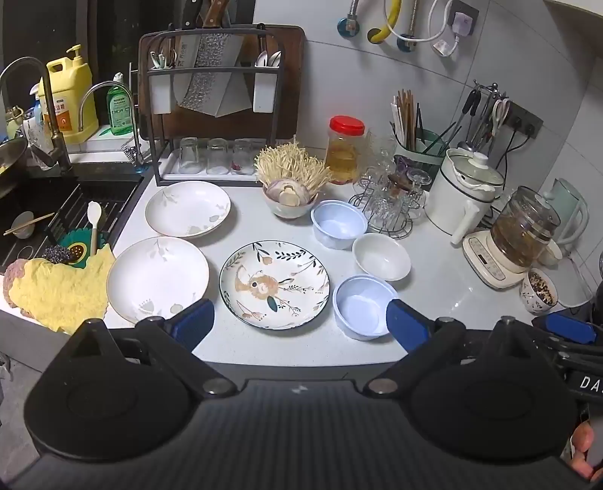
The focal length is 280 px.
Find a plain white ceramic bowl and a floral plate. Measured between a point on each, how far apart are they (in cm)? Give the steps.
Plain white ceramic bowl: at (380, 256), depth ≈ 57.0 cm
Floral plate: at (273, 285), depth ≈ 48.0 cm
Difference in the image plane ≈ 21.6 cm
Depth difference = 57.0 − 48.0 = 9.0 cm
Total distance = √(difference in the image plane² + depth difference²) = √(21.6² + 9.0²) = 23.4 cm
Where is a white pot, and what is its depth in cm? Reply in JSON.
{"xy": [459, 199], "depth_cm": 60.4}
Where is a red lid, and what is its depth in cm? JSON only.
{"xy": [350, 126], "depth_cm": 66.4}
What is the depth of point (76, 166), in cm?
66.2
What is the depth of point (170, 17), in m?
0.568
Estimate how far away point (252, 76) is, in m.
0.514
